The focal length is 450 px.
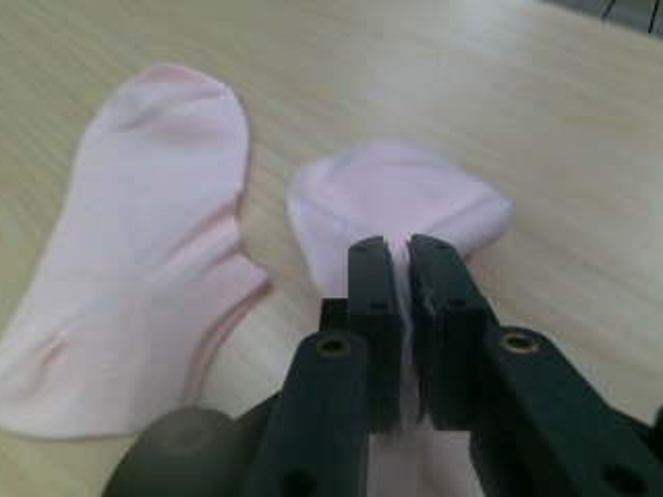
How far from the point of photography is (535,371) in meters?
0.06

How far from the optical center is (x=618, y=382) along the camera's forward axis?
0.14 meters

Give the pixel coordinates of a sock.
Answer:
(407,203)

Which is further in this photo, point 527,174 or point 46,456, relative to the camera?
point 527,174

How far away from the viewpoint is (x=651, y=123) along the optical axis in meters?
0.22

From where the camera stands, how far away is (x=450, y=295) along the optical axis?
8.0 cm

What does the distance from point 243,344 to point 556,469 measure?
0.417 feet

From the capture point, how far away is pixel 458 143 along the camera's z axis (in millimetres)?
219

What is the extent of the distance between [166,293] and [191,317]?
1.6cm

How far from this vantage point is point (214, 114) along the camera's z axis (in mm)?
237

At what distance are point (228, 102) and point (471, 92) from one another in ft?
0.43

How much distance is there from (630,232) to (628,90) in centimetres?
10.7

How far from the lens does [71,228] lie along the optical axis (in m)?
0.20

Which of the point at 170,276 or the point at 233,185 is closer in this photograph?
the point at 170,276

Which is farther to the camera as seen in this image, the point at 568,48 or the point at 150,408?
the point at 568,48

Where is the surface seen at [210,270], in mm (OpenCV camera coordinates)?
(-48, 9, 182)

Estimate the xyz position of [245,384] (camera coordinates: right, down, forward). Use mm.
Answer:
(-29, 46, 153)

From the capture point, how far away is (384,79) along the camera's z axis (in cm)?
25.3
